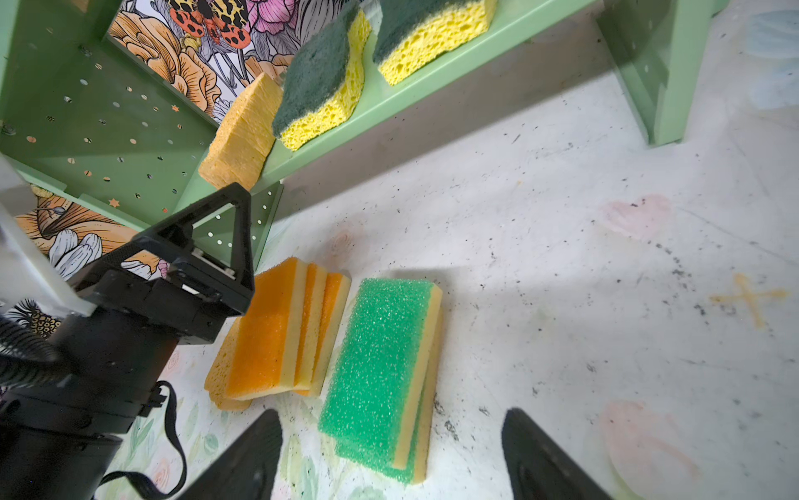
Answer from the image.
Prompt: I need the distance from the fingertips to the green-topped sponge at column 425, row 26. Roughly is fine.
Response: That's about 174 mm.

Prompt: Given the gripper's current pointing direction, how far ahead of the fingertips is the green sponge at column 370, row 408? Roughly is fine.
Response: 65 mm.

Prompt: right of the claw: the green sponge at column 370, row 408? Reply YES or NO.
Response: NO

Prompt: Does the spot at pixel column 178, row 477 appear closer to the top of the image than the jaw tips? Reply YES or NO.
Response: NO.

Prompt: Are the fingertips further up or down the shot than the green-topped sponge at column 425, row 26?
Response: In the shot, the fingertips appear further down.

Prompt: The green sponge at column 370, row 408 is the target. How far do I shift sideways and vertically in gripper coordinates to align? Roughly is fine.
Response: You'd move 12 mm left and 77 mm down.

